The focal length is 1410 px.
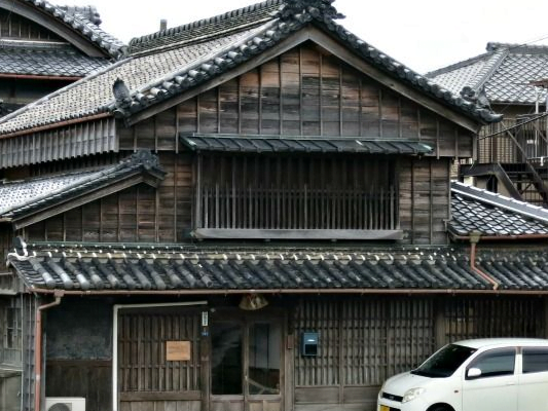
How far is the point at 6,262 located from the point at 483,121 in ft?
32.9

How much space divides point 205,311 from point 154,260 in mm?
1386

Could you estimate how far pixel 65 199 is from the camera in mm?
25329

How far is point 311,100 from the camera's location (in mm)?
27822

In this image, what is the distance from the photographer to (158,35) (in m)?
33.5

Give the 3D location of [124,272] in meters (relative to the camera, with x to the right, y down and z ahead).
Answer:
(-2.66, 1.20, 25.21)

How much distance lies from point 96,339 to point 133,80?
6.69 metres

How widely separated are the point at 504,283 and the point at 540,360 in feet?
5.73

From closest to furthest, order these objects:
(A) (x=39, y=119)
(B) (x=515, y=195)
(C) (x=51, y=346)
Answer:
(C) (x=51, y=346) → (A) (x=39, y=119) → (B) (x=515, y=195)

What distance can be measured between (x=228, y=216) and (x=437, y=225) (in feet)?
15.2

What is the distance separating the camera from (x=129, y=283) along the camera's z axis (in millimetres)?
24736

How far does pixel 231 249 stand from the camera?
26932 mm

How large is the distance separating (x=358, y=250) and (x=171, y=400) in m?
4.84

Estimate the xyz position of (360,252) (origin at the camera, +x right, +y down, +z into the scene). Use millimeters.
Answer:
(1702, 922, 27736)

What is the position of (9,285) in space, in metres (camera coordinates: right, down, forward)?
(-4.89, 1.47, 26.12)

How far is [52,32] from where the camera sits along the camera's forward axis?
38796mm

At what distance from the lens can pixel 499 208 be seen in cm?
3047

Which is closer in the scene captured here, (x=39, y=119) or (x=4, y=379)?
(x=4, y=379)

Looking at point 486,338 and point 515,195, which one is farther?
point 515,195

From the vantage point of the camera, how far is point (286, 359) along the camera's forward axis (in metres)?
27.1

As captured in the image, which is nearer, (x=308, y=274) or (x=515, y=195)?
(x=308, y=274)

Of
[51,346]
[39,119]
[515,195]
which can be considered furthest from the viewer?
[515,195]

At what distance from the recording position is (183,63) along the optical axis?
29167 mm
